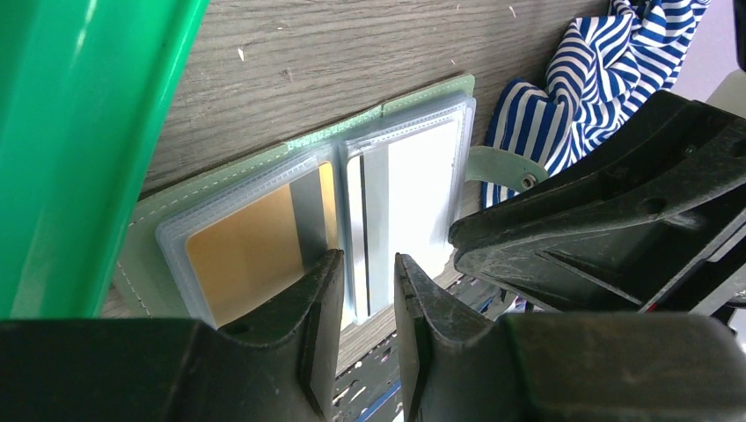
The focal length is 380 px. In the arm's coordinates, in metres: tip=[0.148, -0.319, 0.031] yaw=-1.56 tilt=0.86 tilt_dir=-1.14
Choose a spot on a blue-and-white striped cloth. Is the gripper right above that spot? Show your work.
Blue-and-white striped cloth: at (620, 54)
Going straight down, the gripper lands at: (349, 248)
Gap right in the picture ≈ 0.229 m
Gap up in the picture ≈ 0.052 m
Picture right, in the arm's axes = (cos(yaw), sin(yaw)) = (cos(-1.56), sin(-1.56)) = (0.011, -1.000)
Picture up, in the arm's axes = (-sin(yaw), cos(yaw)) = (1.000, 0.011)
Move = gap right × picture right + gap up × picture up = 0.229 × (0.011, -1.000) + 0.052 × (1.000, 0.011) = (0.055, -0.228) m
Target = tip + move = (0.148, -0.319) + (0.055, -0.228) = (0.203, -0.547) m
Distance to move = √(0.055² + (-0.228)²) = 0.235 m
Lined up (within 0.02 m)? 0.235 ≥ 0.02, so no
